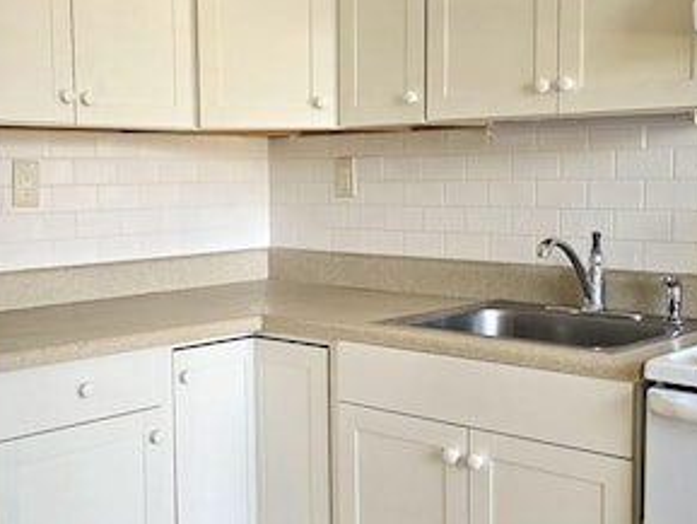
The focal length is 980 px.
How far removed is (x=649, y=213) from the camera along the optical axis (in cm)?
242

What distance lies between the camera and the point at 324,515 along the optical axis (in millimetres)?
2426

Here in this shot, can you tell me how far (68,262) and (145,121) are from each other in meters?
0.49

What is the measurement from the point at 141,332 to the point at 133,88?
2.20ft

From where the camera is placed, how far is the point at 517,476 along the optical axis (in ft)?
6.69

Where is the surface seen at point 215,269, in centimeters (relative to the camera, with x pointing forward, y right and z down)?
(311, -42, 2)

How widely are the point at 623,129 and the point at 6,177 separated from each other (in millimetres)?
1593

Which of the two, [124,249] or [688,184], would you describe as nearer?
[688,184]

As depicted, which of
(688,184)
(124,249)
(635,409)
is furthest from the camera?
(124,249)

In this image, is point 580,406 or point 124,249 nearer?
point 580,406

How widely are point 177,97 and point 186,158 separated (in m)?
0.44

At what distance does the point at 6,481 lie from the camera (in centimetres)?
201

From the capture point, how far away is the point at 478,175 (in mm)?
2752

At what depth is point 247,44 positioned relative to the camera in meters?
2.68

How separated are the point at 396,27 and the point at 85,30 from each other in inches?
31.3

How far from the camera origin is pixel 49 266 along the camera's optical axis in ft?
8.82

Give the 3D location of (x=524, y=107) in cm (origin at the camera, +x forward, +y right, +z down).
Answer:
(233, 41, -36)

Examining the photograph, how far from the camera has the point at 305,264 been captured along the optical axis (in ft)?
10.5

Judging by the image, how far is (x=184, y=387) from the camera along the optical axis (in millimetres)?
2365

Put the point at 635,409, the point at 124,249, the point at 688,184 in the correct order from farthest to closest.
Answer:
the point at 124,249
the point at 688,184
the point at 635,409

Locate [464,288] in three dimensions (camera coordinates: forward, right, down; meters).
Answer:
(2.77, 0.32, 0.07)

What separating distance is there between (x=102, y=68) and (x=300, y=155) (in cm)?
89

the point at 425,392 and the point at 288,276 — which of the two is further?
the point at 288,276
